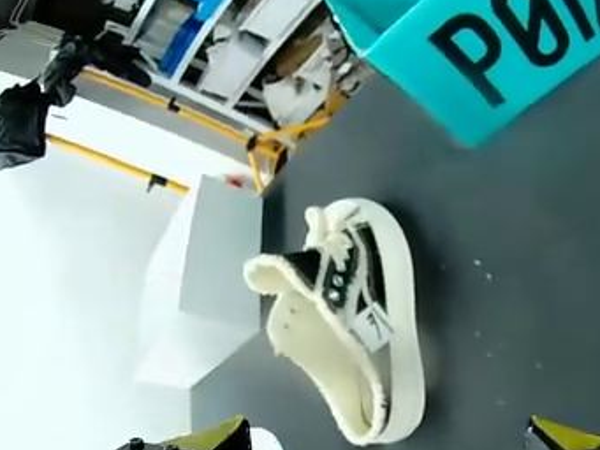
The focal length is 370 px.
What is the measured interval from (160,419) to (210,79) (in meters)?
1.936

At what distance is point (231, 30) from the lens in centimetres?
206.5

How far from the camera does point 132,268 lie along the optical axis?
1.755m

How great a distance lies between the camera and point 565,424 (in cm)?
17.2

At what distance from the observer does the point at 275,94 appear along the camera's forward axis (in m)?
2.572

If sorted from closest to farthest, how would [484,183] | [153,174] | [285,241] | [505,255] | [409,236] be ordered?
[505,255], [484,183], [409,236], [285,241], [153,174]

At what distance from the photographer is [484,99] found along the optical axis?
29.8 centimetres

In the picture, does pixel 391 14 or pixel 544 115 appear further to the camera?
pixel 391 14

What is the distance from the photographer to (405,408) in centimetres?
26.8

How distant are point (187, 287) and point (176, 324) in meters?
0.059

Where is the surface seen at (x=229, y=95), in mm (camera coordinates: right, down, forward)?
(-505, -876, 2396)

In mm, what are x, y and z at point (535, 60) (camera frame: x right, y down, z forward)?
(194, -160, 261)

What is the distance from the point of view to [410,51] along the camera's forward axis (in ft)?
0.878

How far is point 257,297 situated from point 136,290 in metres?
1.337

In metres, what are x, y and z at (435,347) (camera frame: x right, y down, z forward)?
(0.115, 0.105, 0.293)

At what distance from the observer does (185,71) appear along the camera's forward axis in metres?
2.499

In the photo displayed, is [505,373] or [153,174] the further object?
[153,174]

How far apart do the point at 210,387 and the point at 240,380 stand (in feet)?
0.484

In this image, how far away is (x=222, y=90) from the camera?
7.707ft

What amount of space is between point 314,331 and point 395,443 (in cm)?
13.0

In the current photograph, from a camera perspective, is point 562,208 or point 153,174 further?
point 153,174

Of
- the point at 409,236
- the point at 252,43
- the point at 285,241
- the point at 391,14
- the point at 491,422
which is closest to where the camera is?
the point at 491,422

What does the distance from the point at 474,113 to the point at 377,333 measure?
0.725 feet
